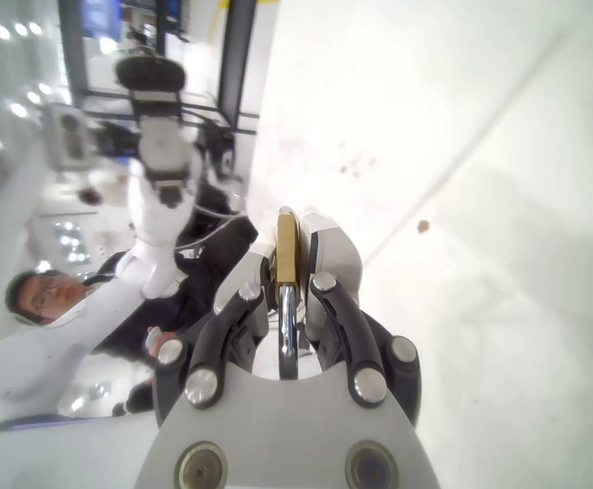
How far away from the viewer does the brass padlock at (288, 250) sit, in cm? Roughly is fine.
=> The depth is 9 cm.
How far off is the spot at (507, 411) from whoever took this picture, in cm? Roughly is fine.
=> 17 cm.
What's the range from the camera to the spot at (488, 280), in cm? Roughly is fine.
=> I'd say 18 cm.
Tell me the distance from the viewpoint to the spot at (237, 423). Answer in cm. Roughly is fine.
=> Looks like 5 cm.
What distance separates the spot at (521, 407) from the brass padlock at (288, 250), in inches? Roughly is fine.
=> My estimate is 10 in.
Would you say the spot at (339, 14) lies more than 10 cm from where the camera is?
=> yes
